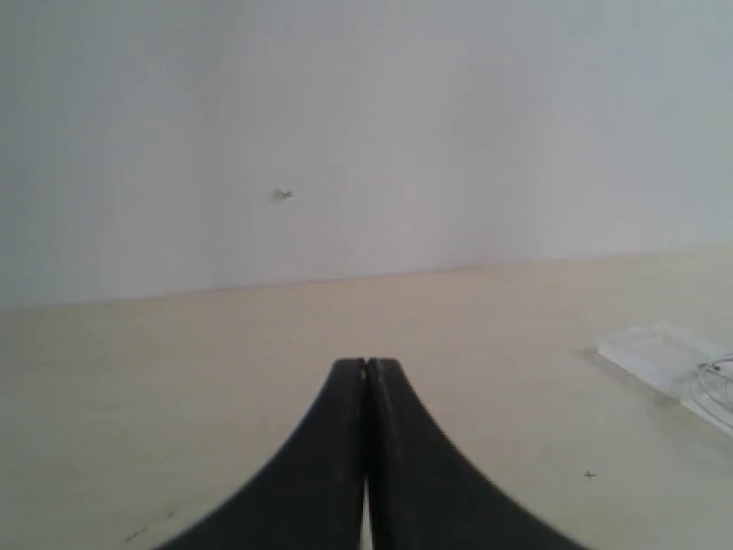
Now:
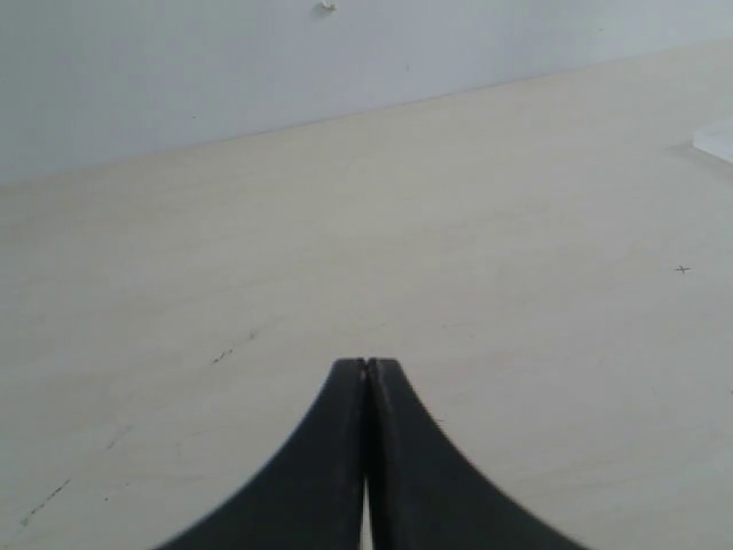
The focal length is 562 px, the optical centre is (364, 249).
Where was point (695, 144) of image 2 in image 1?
[599, 351]
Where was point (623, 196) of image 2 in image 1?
[536, 395]
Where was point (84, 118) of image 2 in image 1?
[34, 263]
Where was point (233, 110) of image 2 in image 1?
[184, 269]
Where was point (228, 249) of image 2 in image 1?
[157, 413]
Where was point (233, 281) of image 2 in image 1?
[156, 450]
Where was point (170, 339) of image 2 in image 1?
[80, 512]
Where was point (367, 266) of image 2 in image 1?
hidden
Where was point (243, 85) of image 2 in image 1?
[198, 248]
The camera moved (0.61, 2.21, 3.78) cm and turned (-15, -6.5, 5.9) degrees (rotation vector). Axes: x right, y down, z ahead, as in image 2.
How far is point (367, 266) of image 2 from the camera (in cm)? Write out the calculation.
Same point in image 1: hidden, so can't triangulate
Depth by eye ≈ 43.9 cm
